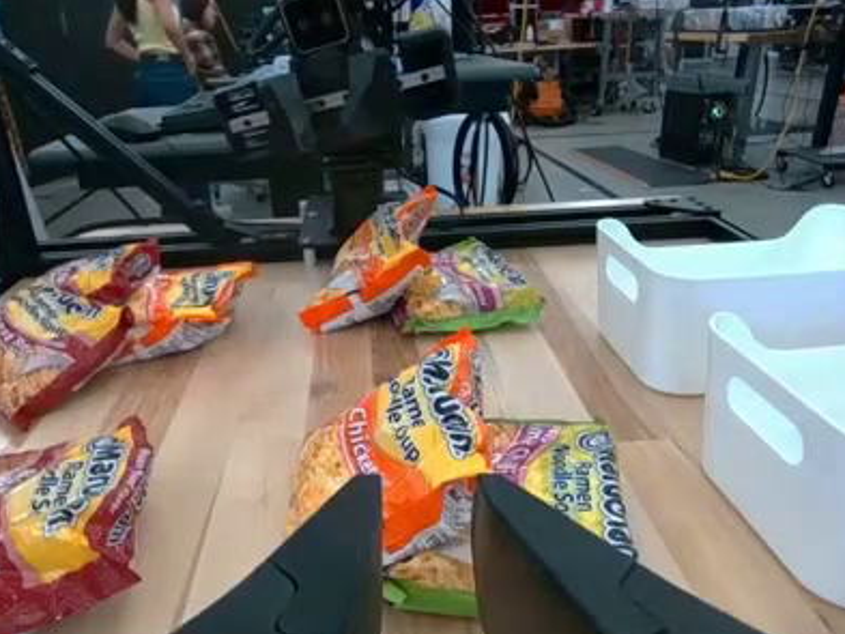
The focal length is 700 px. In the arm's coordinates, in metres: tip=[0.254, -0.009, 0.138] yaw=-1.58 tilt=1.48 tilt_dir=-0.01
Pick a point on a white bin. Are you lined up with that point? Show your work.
White bin: pixel (807, 286)
Where the gripper would land if it went straight down: below the picture
Gap right in the picture ≈ 0.250 m
Gap up in the picture ≈ 0.306 m
Picture right, in the arm's axes = (cos(yaw), sin(yaw)) = (cos(-1.58), sin(-1.58)) = (-0.009, -1.000)
Picture up, in the arm's axes = (-sin(yaw), cos(yaw)) = (1.000, -0.009)
Move = gap right × picture right + gap up × picture up = 0.250 × (-0.009, -1.000) + 0.306 × (1.000, -0.009) = (0.304, -0.253) m
Goal = tip + move = (0.254, -0.009) + (0.304, -0.253) = (0.558, -0.262) m
Distance to move = √(0.304² + (-0.253)²) = 0.396 m
Lined up (within 0.02 m)? 0.396 ≥ 0.02, so no
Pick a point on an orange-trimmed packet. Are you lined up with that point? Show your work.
Orange-trimmed packet: pixel (185, 299)
Where the gripper would land if it went straight down: below the picture
Gap right in the picture ≈ -0.151 m
Gap up in the picture ≈ 0.412 m
Picture right, in the arm's axes = (cos(yaw), sin(yaw)) = (cos(-1.58), sin(-1.58)) = (-0.009, -1.000)
Picture up, in the arm's axes = (-sin(yaw), cos(yaw)) = (1.000, -0.009)
Move = gap right × picture right + gap up × picture up = -0.151 × (-0.009, -1.000) + 0.412 × (1.000, -0.009) = (0.413, 0.147) m
Goal = tip + move = (0.254, -0.009) + (0.413, 0.147) = (0.667, 0.138) m
Distance to move = √(0.413² + 0.147²) = 0.438 m
Lined up (within 0.02 m)? 0.438 ≥ 0.02, so no
